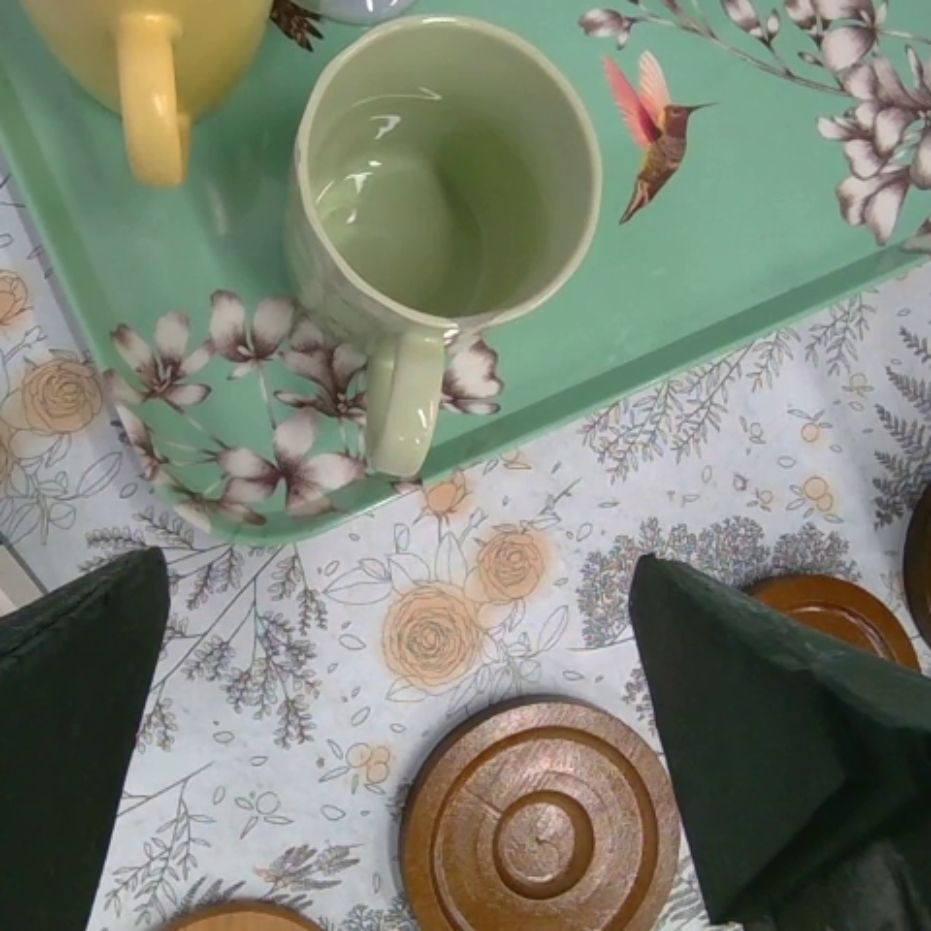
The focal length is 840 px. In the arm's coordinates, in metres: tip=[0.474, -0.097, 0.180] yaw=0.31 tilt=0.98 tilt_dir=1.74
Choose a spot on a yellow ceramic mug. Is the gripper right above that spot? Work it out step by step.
Yellow ceramic mug: at (158, 53)
Spot straight below the gripper: (308, 564)
Error right in the picture ≈ -0.051 m
Error up in the picture ≈ 0.129 m
Picture right, in the arm's axes = (cos(yaw), sin(yaw)) = (cos(0.31), sin(0.31)) = (0.952, 0.305)
Picture up, in the arm's axes = (-sin(yaw), cos(yaw)) = (-0.305, 0.952)
Move = error right * picture right + error up * picture up = -0.051 * (0.952, 0.305) + 0.129 * (-0.305, 0.952) = (-0.088, 0.107) m
Target = tip + move = (0.474, -0.097) + (-0.088, 0.107) = (0.386, 0.010) m
Length of the move = sqrt((-0.088)^2 + 0.107^2) = 0.139 m
Lined up (within 0.02 m)? 0.139 >= 0.02, so no
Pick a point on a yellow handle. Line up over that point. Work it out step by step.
Yellow handle: at (152, 117)
Spot straight below the gripper: (308, 564)
Error right in the picture ≈ -0.052 m
Error up in the picture ≈ 0.113 m
Picture right, in the arm's axes = (cos(yaw), sin(yaw)) = (cos(0.31), sin(0.31)) = (0.952, 0.305)
Picture up, in the arm's axes = (-sin(yaw), cos(yaw)) = (-0.305, 0.952)
Move = error right * picture right + error up * picture up = -0.052 * (0.952, 0.305) + 0.113 * (-0.305, 0.952) = (-0.084, 0.092) m
Target = tip + move = (0.474, -0.097) + (-0.084, 0.092) = (0.390, -0.005) m
Length of the move = sqrt((-0.084)^2 + 0.092^2) = 0.125 m
Lined up to begin with (within 0.02 m)? 0.125 >= 0.02, so no
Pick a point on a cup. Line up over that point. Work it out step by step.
Cup: at (445, 204)
Spot straight below the gripper: (308, 564)
Error right in the picture ≈ 0.047 m
Error up in the picture ≈ 0.136 m
Picture right, in the arm's axes = (cos(yaw), sin(yaw)) = (cos(0.31), sin(0.31)) = (0.952, 0.305)
Picture up, in the arm's axes = (-sin(yaw), cos(yaw)) = (-0.305, 0.952)
Move = error right * picture right + error up * picture up = 0.047 * (0.952, 0.305) + 0.136 * (-0.305, 0.952) = (0.003, 0.144) m
Target = tip + move = (0.474, -0.097) + (0.003, 0.144) = (0.477, 0.047) m
Length of the move = sqrt(0.003^2 + 0.144^2) = 0.144 m
Lined up to begin with (within 0.02 m)? 0.144 >= 0.02, so no
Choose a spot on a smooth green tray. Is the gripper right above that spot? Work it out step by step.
Smooth green tray: at (741, 253)
Spot straight below the gripper: (308, 564)
Error right in the picture ≈ 0.177 m
Error up in the picture ≈ 0.130 m
Picture right, in the arm's axes = (cos(yaw), sin(yaw)) = (cos(0.31), sin(0.31)) = (0.952, 0.305)
Picture up, in the arm's axes = (-sin(yaw), cos(yaw)) = (-0.305, 0.952)
Move = error right * picture right + error up * picture up = 0.177 * (0.952, 0.305) + 0.130 * (-0.305, 0.952) = (0.129, 0.178) m
Target = tip + move = (0.474, -0.097) + (0.129, 0.178) = (0.603, 0.081) m
Length of the move = sqrt(0.129^2 + 0.178^2) = 0.220 m
Lined up (within 0.02 m)? 0.220 >= 0.02, so no
